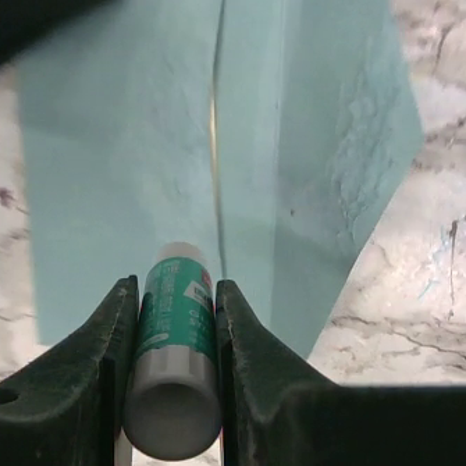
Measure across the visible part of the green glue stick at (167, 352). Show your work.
Actual size ≈ 1.7 cm
Endpoints: (135, 352), (216, 352)
Size in pixels = 216 - 135 = 81 px
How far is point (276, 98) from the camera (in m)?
0.21
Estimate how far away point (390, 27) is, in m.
0.20
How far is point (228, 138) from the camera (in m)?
0.22
